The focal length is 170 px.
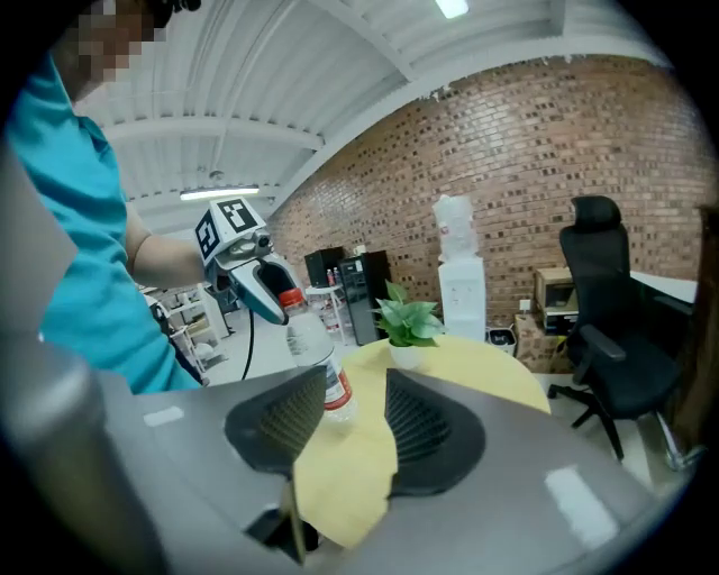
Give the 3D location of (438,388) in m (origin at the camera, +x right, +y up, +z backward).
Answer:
(0.040, -0.049, -0.069)

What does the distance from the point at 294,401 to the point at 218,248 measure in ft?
0.69

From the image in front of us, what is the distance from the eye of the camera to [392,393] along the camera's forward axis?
9.0cm

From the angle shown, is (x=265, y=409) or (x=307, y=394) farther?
(x=307, y=394)

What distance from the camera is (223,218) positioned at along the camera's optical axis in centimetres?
18.0

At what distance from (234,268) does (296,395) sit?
190 millimetres

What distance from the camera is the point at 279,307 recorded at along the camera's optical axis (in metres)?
0.20

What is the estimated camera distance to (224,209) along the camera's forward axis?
7.23 inches

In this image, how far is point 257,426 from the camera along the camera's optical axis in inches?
1.90

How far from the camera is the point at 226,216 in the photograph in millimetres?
184

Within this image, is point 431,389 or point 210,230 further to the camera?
point 210,230

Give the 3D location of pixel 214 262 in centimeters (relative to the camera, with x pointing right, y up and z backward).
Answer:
(-19.3, 3.3, -18.9)

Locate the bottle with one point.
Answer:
(325, 361)

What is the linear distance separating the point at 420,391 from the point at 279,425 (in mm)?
70

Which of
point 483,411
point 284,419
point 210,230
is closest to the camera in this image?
point 483,411

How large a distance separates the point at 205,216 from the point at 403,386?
11.61 inches

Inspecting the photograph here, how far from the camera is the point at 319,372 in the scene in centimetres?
9.8

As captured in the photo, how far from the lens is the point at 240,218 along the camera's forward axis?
0.20m
